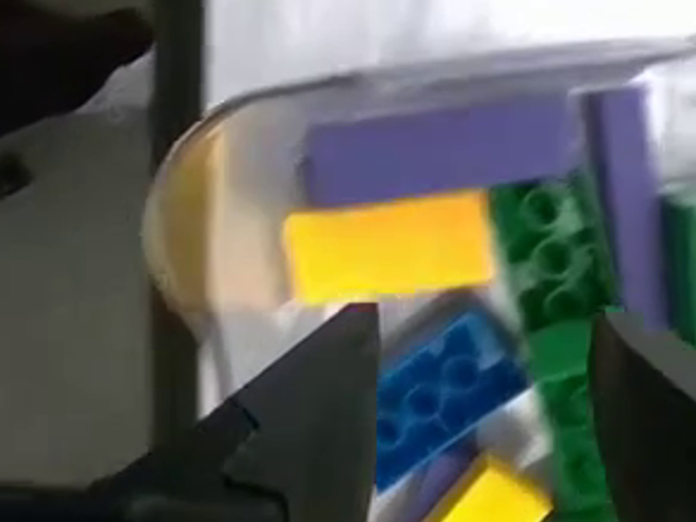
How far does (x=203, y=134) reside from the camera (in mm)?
276

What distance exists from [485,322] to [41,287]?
100.4 cm

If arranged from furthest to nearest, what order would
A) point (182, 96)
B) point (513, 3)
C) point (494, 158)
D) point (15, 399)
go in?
point (15, 399), point (182, 96), point (513, 3), point (494, 158)

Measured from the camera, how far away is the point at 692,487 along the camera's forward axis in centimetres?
7.8

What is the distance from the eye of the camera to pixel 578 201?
0.223m

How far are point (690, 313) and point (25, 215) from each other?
3.455 ft

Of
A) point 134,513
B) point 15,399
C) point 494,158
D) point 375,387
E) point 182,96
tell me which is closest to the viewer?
point 134,513

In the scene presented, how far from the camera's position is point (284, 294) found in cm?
28.5

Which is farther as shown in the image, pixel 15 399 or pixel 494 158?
pixel 15 399

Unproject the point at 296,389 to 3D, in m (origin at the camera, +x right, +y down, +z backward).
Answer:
(-0.005, 0.013, -0.078)

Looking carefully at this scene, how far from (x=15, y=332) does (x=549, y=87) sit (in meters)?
1.069

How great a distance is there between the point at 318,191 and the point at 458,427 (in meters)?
0.092

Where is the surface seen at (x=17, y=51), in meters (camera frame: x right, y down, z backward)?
(-0.273, -0.176, -0.654)

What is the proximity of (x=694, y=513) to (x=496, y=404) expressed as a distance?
0.585 ft

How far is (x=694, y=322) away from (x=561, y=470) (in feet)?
0.231

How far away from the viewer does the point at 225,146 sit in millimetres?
276

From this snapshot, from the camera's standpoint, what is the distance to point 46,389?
1.174m

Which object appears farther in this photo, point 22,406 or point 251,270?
point 22,406

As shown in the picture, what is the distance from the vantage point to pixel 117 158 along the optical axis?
106.8 centimetres

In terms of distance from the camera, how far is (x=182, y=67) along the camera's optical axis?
0.272m

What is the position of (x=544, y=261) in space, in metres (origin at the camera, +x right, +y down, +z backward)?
(0.060, 0.000, -0.232)

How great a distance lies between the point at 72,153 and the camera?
107.8 cm

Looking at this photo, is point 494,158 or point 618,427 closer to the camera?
point 618,427
